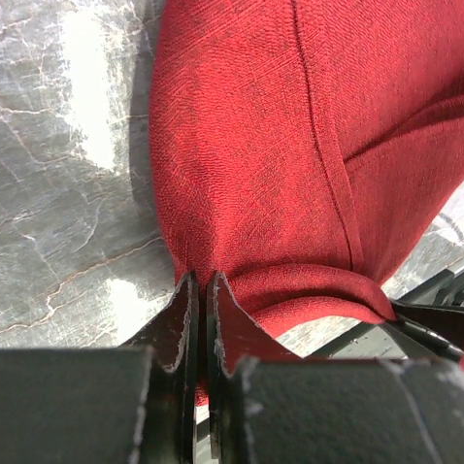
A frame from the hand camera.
(1) How far do I shift left or right to line up with the cloth at (281, 144)?
Solution: Close to 3.3 cm to the right.
(2) How far is the cloth at (281, 144) beyond where the jaws currently end, along the gripper axis?
Solution: Something like 5.2 cm.
